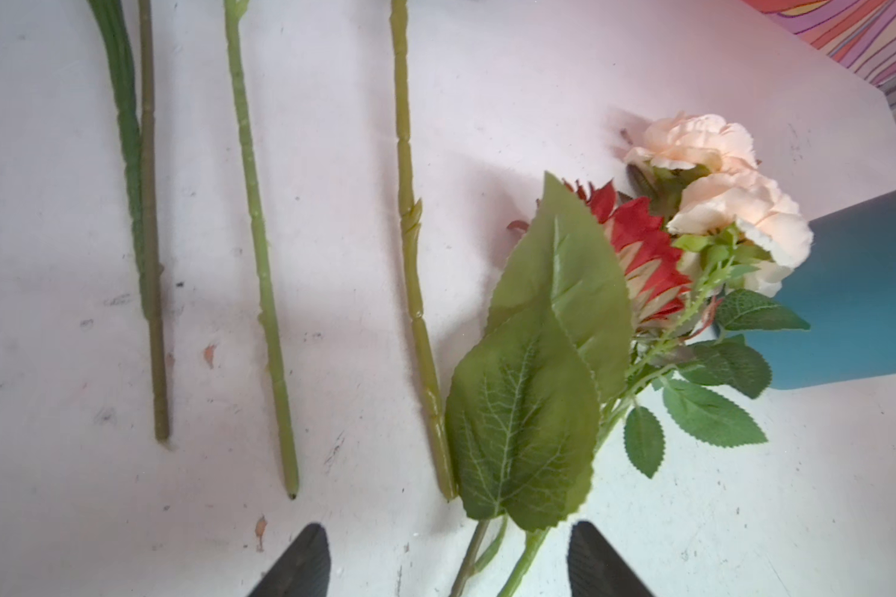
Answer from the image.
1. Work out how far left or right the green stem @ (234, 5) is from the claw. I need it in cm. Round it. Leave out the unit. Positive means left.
9
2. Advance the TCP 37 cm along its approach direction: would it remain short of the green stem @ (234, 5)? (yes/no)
No
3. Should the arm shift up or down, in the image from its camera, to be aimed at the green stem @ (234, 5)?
up
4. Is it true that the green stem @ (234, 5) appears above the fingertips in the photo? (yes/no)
Yes
